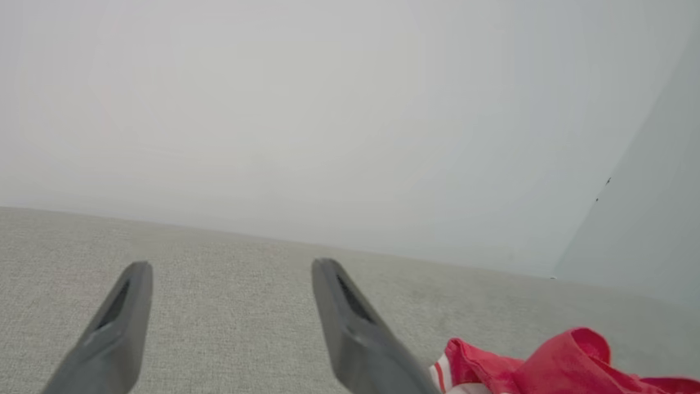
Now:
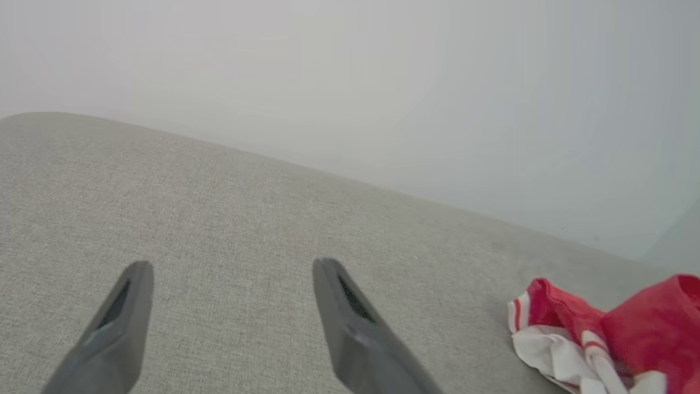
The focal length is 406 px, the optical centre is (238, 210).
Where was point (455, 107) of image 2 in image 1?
[363, 156]
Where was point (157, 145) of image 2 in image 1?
[68, 237]
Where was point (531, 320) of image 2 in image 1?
[455, 381]
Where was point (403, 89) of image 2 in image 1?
[312, 145]
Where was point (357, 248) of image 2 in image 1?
[281, 328]
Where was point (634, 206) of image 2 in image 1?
[537, 223]
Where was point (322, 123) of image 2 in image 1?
[241, 184]
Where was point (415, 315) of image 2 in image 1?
out of view
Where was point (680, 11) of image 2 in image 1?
[543, 51]
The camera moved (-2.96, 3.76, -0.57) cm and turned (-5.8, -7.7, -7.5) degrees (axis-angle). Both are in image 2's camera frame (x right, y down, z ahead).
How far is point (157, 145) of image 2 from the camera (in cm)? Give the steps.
Match in image 1: (68, 237)
Lens distortion: small
With the camera's turn undone = (68, 237) rotated by (5.8, 7.7, 7.5) degrees = (130, 178)
Disparity in y = 178 - 145 = 33 px
Pixels from centre = 178 - 210 = -32 px
Depth = (focal length * move down - pixels from centre * move ahead) / disparity = (406 * 3.76 - (-32) * (-0.57)) / 33 = (1526.56 - 18.24) / 33 = 1508.32 / 33 = 45.7 cm
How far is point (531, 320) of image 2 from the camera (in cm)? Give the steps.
Match in image 1: (455, 381)
Lens distortion: small
With the camera's turn undone = (455, 381) rotated by (5.8, 7.7, 7.5) degrees = (496, 377)
Disparity in y = 377 - 320 = 57 px
Pixels from centre = 377 - 210 = 167 px
Depth = (focal length * move down - pixels from centre * move ahead) / disparity = (406 * 3.76 - 167 * (-0.57)) / 57 = (1526.56 - (-95.19)) / 57 = 1621.75 / 57 = 28.5 cm
